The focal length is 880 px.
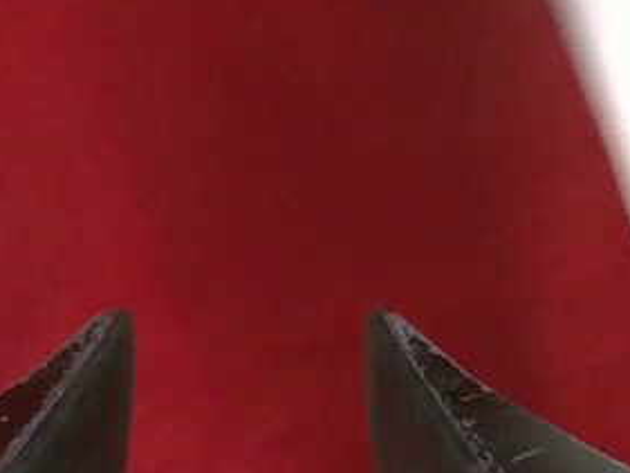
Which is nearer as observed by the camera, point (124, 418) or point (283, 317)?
point (124, 418)

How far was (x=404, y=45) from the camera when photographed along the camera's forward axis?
0.768 feet

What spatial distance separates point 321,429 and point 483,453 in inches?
7.41

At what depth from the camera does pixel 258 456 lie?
0.281m

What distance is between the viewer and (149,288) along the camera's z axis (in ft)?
0.921

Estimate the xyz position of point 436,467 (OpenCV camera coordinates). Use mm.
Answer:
(12, 24, 91)

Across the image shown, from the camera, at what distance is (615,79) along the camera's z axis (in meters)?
0.218

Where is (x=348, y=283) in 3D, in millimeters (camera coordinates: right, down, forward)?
(9, 14, 256)

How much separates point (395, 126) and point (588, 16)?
0.056m

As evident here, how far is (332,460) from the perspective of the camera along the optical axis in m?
0.272

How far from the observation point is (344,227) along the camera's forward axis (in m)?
0.253

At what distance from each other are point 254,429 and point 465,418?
190mm

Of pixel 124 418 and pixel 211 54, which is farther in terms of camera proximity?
pixel 211 54

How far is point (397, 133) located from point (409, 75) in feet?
0.052

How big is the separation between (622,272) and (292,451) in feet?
0.373

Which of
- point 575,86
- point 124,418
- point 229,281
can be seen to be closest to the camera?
point 124,418

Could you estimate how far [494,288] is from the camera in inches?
9.53

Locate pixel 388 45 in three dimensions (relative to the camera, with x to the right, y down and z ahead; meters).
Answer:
(0.019, -0.051, 0.235)

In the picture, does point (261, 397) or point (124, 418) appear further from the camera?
point (261, 397)

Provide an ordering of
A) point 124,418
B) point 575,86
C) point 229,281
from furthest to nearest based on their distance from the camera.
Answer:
point 229,281 → point 575,86 → point 124,418

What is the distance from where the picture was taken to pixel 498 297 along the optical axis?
0.242 m

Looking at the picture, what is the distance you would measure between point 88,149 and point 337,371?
10.5 centimetres

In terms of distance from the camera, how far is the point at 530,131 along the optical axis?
22.9 cm
